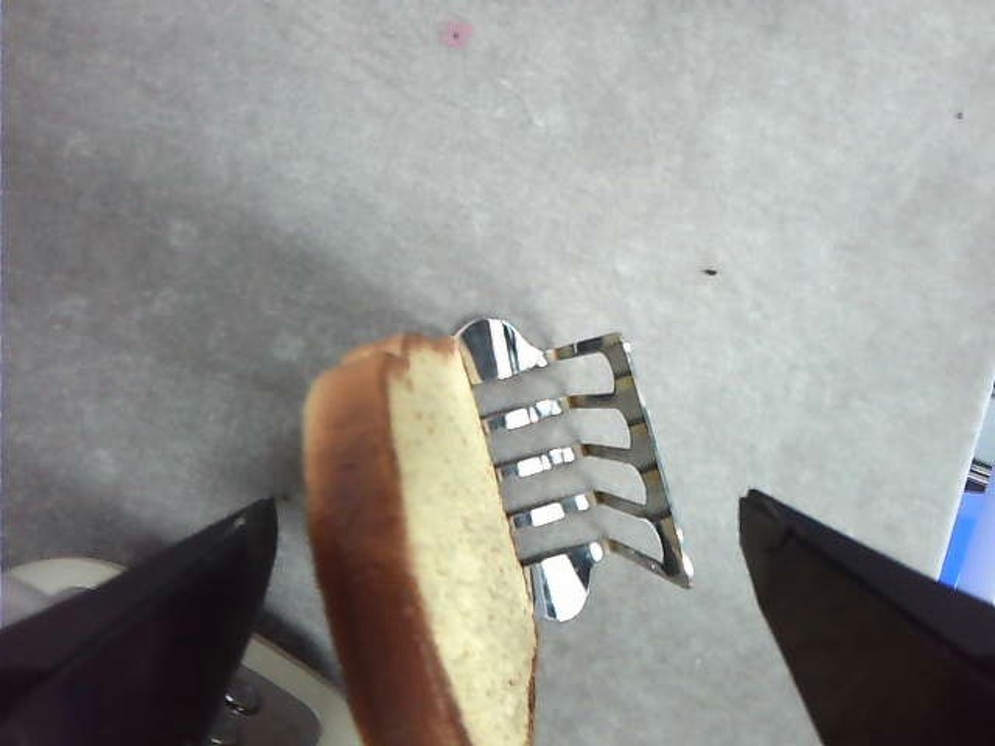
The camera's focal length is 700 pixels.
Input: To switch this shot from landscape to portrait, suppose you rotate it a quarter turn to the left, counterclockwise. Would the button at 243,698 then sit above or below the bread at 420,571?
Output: Below.
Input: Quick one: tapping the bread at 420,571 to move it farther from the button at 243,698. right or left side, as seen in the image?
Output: Left.
